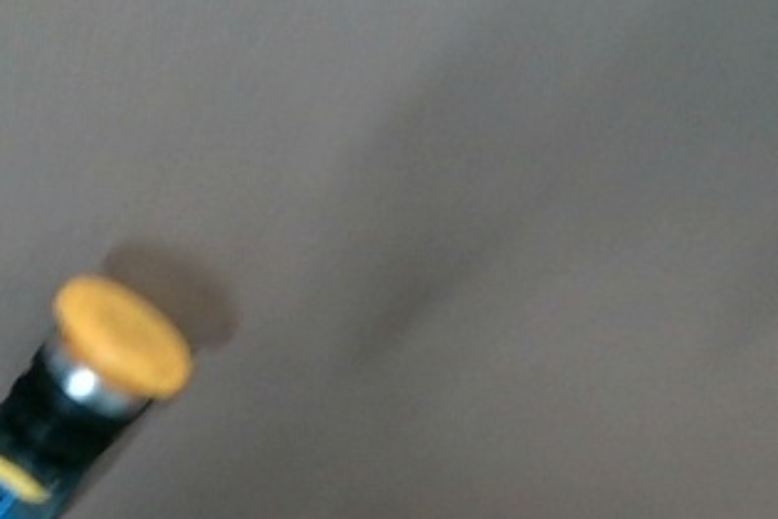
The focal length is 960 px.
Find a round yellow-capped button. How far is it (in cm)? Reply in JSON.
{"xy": [114, 334], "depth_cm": 22.7}
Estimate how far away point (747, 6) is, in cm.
23.1
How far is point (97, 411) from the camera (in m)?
0.228
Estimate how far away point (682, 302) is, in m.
0.256
